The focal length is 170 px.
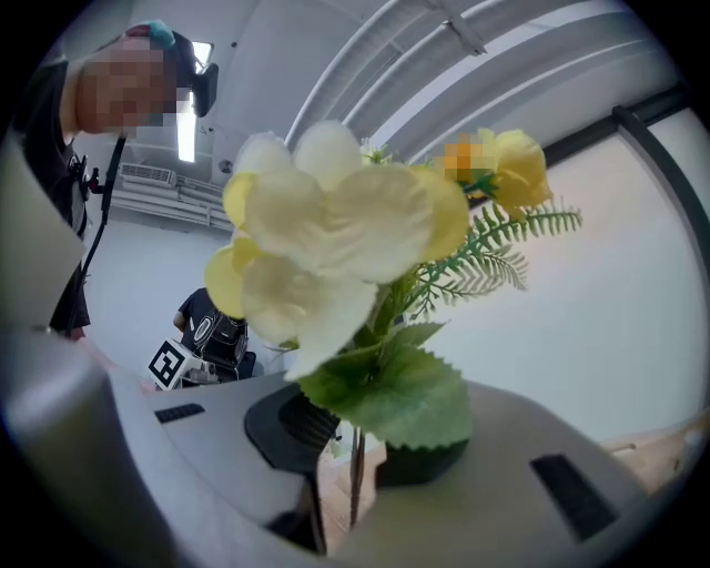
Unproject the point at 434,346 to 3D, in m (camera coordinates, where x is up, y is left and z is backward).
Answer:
(-0.361, -0.422, -0.836)

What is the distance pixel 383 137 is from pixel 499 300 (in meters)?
0.958

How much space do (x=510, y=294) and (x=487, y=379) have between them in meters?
0.396

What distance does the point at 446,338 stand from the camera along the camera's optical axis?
790 mm

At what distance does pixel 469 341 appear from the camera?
690 millimetres

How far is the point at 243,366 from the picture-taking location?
186.6 centimetres

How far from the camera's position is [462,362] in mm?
694

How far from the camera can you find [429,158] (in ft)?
2.054

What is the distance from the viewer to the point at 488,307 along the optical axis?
25.55 inches

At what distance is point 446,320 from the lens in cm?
81.1

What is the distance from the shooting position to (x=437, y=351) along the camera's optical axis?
2.667 ft

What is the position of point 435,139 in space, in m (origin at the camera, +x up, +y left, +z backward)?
(0.685, -0.378, -0.623)

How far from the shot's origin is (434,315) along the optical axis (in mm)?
874

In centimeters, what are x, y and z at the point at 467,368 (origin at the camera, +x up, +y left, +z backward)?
(-42.2, -52.9, -66.4)
